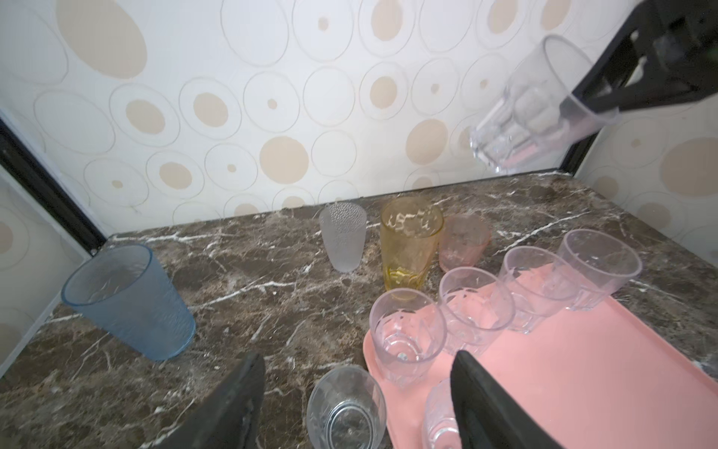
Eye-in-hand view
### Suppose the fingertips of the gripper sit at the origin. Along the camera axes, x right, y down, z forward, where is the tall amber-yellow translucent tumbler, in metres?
[0.083, -0.057, 0.273]

